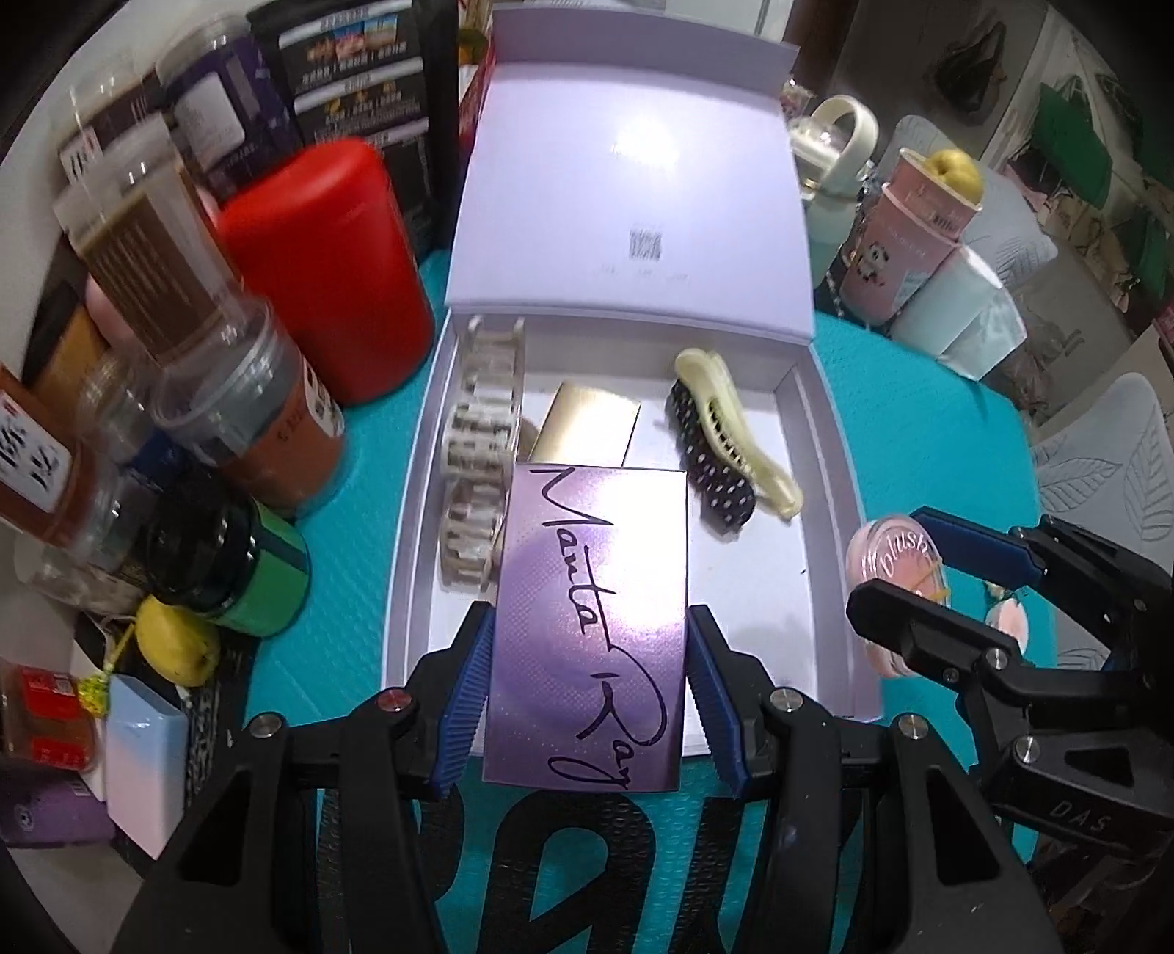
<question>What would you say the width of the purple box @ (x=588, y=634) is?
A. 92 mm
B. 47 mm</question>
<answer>B</answer>
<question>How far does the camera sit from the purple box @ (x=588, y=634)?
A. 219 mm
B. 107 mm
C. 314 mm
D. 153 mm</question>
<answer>B</answer>
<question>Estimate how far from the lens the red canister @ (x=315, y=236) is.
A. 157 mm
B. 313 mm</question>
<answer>A</answer>
